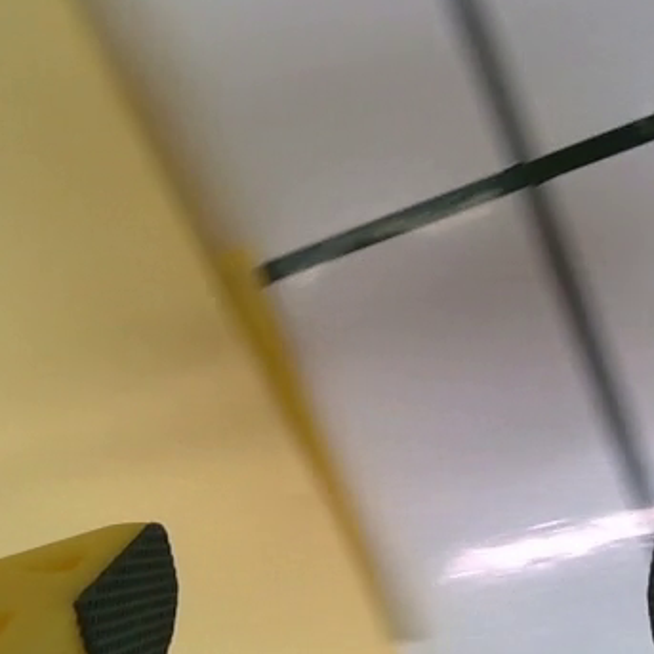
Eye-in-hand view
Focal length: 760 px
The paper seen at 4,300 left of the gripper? Yes.
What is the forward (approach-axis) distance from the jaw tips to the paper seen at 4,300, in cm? 6.2 centimeters from the fingertips.
